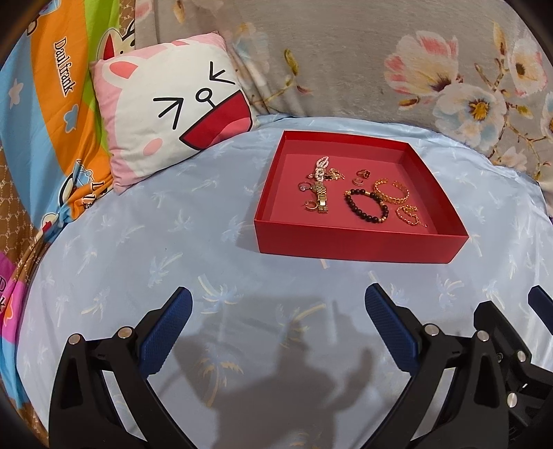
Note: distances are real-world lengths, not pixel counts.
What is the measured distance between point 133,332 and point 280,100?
56.7 centimetres

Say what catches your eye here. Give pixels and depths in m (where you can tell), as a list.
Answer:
- grey floral blanket (346, 62): 0.353 m
- bright striped quilt (45, 114)
- pale blue palm-print sheet (145, 242): 0.248 m
- cartoon-face cushion (166, 111): 0.326 m

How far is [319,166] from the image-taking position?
33.3 cm

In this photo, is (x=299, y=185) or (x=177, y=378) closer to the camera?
(x=177, y=378)

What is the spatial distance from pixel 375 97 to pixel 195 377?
0.586 m

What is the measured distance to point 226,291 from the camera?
19.8 centimetres

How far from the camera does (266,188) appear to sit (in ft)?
0.792

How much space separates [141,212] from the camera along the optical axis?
0.293 metres

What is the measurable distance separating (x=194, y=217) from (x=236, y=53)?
0.469 meters

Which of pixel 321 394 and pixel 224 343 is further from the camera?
pixel 224 343

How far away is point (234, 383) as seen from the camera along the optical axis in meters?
0.135

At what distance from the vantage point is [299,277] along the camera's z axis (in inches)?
8.19

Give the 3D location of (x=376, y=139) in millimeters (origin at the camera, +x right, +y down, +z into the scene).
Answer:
(184, -156, 339)

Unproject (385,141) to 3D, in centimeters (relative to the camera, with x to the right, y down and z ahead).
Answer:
(20.2, -15.5, 33.7)

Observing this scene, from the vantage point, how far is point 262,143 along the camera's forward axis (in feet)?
1.341

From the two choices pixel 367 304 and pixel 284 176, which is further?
pixel 284 176

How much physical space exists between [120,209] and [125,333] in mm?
338

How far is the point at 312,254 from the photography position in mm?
219
